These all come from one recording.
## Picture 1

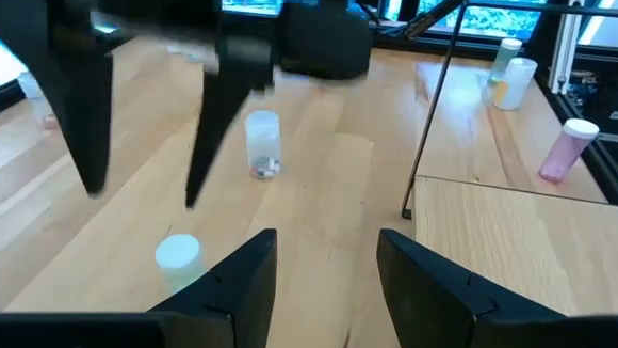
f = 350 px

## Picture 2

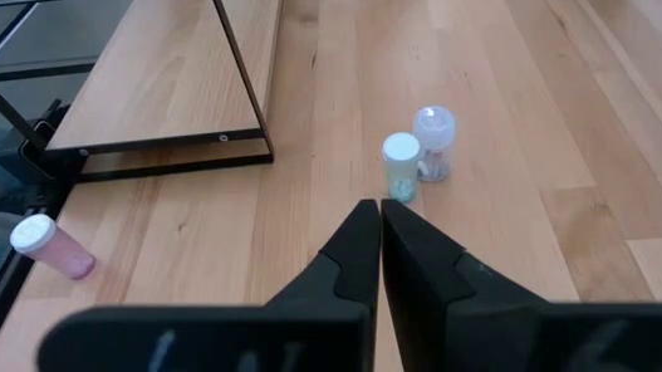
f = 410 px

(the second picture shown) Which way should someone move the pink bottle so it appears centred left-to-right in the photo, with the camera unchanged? Right
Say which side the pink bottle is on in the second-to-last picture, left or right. Right
